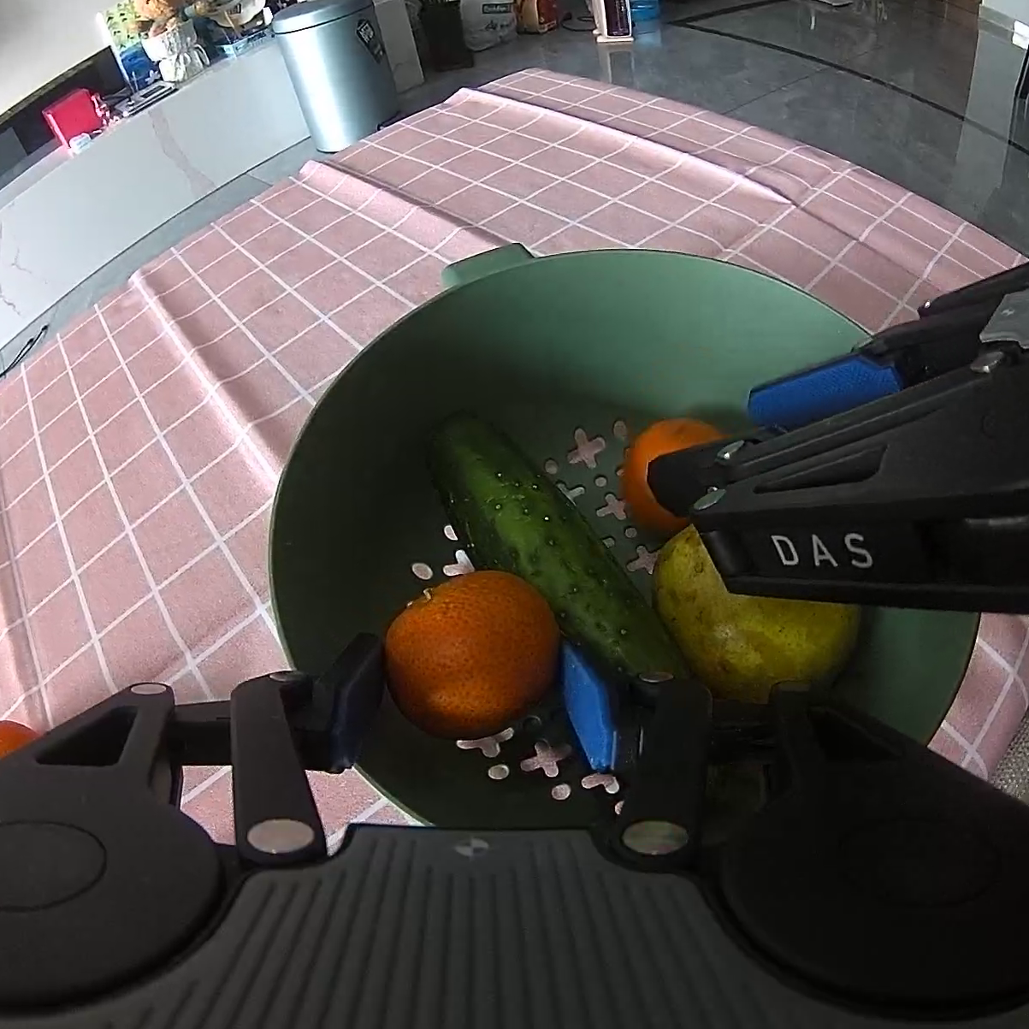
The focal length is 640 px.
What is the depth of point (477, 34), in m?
1.662
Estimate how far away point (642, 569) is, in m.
0.228
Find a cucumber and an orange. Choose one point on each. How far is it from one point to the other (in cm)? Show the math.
Cucumber: at (511, 517), depth ≈ 19.2 cm
Orange: at (469, 647), depth ≈ 13.6 cm
Difference across the image ≈ 3.0 cm
Depth difference = 19.2 − 13.6 = 5.6 cm
Total distance = √(difference across the image² + depth difference²) = √(3.0² + 5.6²) = 6.4 cm
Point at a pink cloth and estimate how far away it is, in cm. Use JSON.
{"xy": [74, 547], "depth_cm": 29.0}
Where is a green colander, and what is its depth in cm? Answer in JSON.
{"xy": [569, 351], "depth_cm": 23.6}
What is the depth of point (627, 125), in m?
0.435
